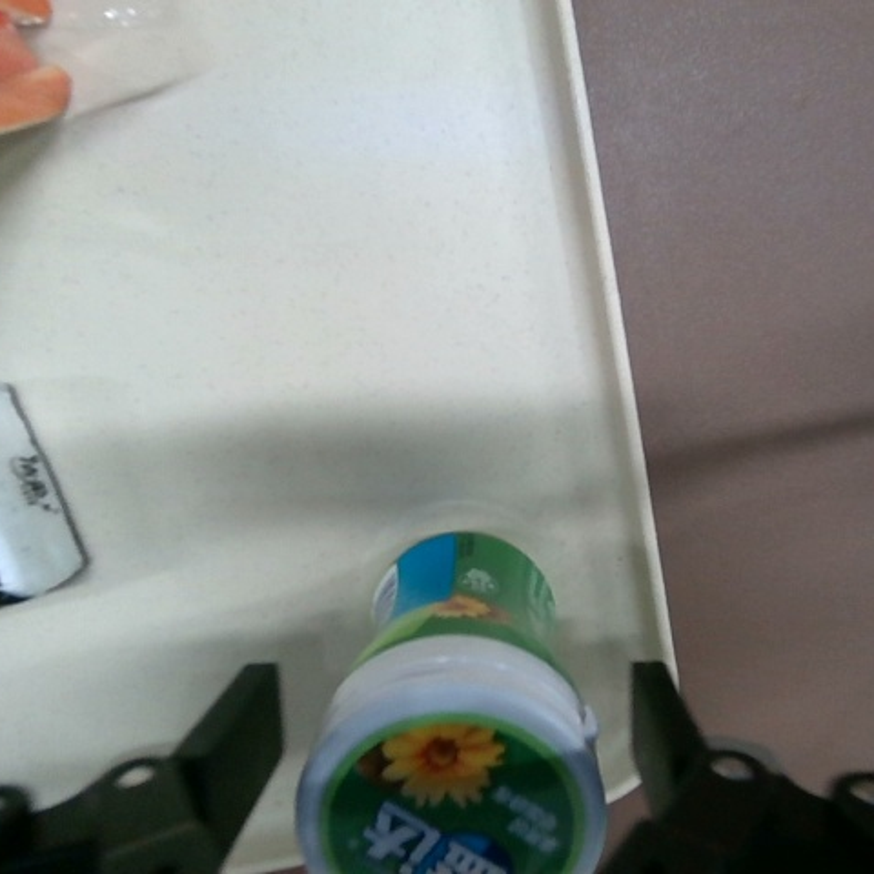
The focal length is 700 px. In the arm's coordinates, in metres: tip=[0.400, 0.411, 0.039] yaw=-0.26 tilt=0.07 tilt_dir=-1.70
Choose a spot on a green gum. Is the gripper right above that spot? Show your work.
Green gum: pixel (457, 729)
Going straight down, the gripper lands at: (461, 679)
Error right in the image ≈ 0.003 m
Error up in the image ≈ 0.013 m, after correcting for the viewing angle (in raw pixels, the point is below the landing spot)
Image right, in the arm's axes = (cos(yaw), sin(yaw)) = (cos(-0.26), sin(-0.26)) = (0.966, -0.257)
Image up, in the arm's axes = (-sin(yaw), cos(yaw)) = (0.257, 0.966)
Move = error right * image right + error up * image up = 0.003 * (0.966, -0.257) + 0.013 * (0.257, 0.966) = (0.006, 0.012) m
Target = tip + move = (0.400, 0.411) + (0.006, 0.012) = (0.406, 0.423) m
Length of the move = sqrt(0.006^2 + 0.012^2) = 0.013 m
Lined up (within 0.02 m)? 0.013 < 0.02, so yes
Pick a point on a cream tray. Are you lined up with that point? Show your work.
Cream tray: pixel (279, 275)
Going straight down, the gripper lands at: (461, 679)
Error right in the image ≈ -0.046 m
Error up in the image ≈ 0.089 m
Image right, in the arm's axes = (cos(yaw), sin(yaw)) = (cos(-0.26), sin(-0.26)) = (0.966, -0.257)
Image up, in the arm's axes = (-sin(yaw), cos(yaw)) = (0.257, 0.966)
Move = error right * image right + error up * image up = -0.046 * (0.966, -0.257) + 0.089 * (0.257, 0.966) = (-0.022, 0.098) m
Target = tip + move = (0.400, 0.411) + (-0.022, 0.098) = (0.378, 0.509) m
Length of the move = sqrt((-0.022)^2 + 0.098^2) = 0.100 m
Lined up (within 0.02 m)? 0.100 >= 0.02, so no
